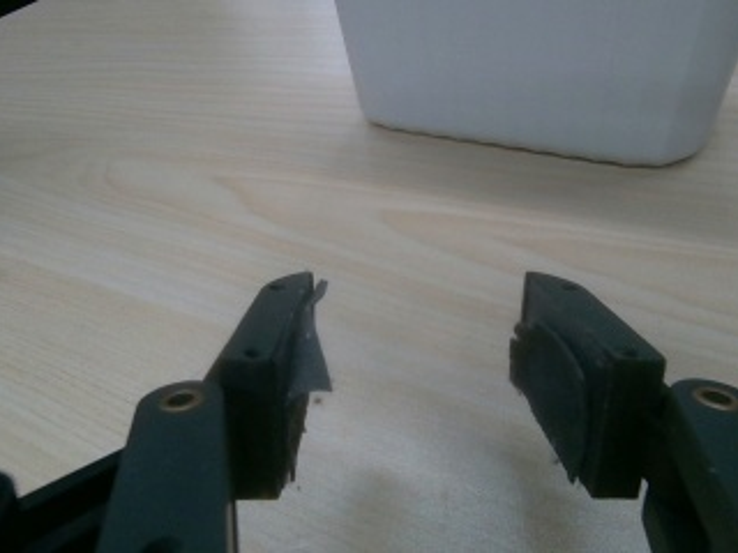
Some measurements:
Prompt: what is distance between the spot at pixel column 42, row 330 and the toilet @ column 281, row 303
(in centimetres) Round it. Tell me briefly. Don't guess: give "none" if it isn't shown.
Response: none

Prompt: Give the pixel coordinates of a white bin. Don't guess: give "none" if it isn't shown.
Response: column 547, row 70

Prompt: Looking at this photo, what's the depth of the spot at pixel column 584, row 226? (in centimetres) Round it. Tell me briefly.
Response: The camera is separated from the spot at pixel column 584, row 226 by 17 centimetres.

